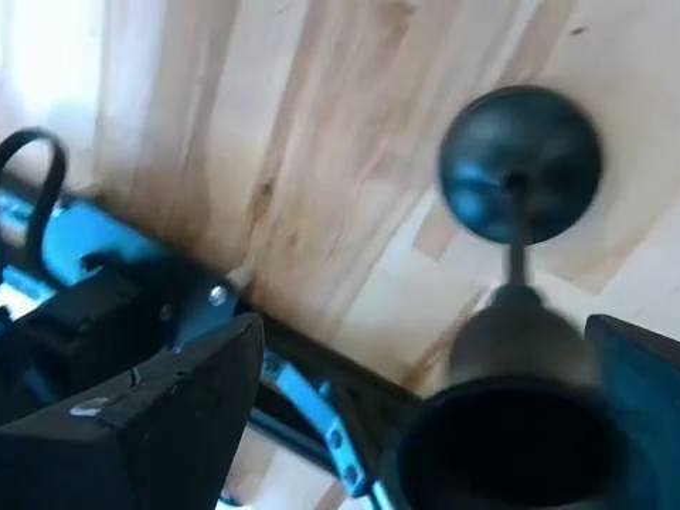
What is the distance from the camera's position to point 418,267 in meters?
0.231

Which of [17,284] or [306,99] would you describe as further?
[17,284]

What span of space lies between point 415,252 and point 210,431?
6.37 inches

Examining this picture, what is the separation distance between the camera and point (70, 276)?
0.282m

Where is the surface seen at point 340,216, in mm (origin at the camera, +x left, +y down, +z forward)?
(-1, -20, 234)

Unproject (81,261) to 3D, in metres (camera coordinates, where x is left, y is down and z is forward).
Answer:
(0.146, 0.004, 0.272)

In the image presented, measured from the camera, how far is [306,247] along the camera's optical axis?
0.815ft

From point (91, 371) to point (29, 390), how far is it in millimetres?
40

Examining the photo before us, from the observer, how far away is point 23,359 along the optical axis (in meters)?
0.214

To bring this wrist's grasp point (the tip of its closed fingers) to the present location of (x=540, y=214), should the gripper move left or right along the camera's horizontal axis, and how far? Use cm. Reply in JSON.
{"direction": "right", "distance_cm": 6.4}

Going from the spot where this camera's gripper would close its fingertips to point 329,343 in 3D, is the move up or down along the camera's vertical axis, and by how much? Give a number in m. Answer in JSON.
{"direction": "down", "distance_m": 0.032}

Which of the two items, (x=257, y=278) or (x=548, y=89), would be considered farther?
(x=257, y=278)

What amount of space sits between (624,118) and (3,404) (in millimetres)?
263

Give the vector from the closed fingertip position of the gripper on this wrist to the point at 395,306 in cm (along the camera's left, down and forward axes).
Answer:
(-1.1, 0.8, 13.7)

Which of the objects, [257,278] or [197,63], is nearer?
[197,63]

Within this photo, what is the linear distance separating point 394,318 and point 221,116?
13.6 centimetres

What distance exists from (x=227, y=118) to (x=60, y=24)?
99mm

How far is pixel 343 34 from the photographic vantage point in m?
0.199

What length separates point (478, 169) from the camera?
18.8 cm

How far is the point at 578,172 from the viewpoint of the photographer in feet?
0.584

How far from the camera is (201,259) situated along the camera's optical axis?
27.5cm

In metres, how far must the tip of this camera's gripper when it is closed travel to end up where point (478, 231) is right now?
0.110

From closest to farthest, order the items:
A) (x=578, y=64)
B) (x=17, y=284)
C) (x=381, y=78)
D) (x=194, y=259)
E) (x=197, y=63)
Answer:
(x=578, y=64)
(x=381, y=78)
(x=197, y=63)
(x=194, y=259)
(x=17, y=284)

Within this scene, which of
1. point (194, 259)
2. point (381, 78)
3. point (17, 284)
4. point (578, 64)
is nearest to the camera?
point (578, 64)

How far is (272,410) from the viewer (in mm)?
284

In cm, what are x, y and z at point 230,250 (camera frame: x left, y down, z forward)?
(6.1, -0.3, 26.6)
